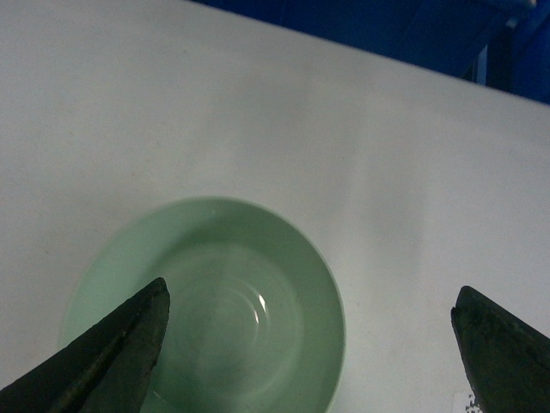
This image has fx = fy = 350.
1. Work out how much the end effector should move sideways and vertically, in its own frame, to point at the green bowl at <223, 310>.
42 mm to the left / 70 mm down
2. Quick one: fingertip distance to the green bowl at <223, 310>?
101 mm
